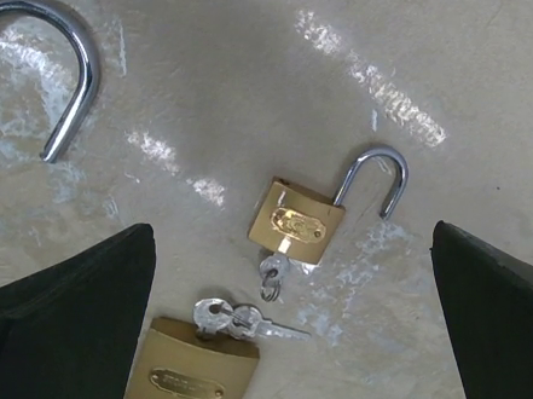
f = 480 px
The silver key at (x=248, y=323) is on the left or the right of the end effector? left
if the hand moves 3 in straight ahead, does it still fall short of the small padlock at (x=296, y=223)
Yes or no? no
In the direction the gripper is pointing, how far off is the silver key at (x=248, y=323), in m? 0.016 m
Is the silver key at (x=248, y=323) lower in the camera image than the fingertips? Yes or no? yes
